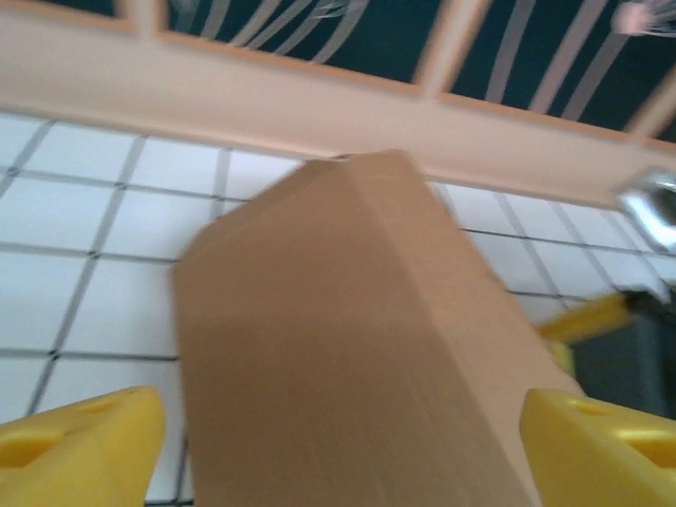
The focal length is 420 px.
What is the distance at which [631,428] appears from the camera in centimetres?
7.1

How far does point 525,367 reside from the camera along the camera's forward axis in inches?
7.71

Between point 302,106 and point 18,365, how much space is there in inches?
16.17

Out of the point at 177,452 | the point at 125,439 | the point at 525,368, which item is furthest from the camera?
the point at 177,452

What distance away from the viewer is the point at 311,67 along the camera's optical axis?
1.664 ft

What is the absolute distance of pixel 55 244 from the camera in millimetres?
367

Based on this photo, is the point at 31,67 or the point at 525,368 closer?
the point at 525,368

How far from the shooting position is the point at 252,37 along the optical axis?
47.7cm

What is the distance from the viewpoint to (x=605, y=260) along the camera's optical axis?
22.71 inches

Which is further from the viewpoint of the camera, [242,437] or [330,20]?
[330,20]

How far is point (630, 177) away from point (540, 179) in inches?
6.41

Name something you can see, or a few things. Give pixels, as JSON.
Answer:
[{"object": "box", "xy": [359, 317]}]

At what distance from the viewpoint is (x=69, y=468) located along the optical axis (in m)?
0.063

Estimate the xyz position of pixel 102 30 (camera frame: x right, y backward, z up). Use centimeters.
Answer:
(-25.6, -45.5, 24.8)

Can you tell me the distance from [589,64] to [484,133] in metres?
0.152

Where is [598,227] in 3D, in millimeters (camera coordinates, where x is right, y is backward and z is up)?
(402, -635, 43)

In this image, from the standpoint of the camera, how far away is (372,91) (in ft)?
1.760

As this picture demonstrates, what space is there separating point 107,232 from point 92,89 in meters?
0.223
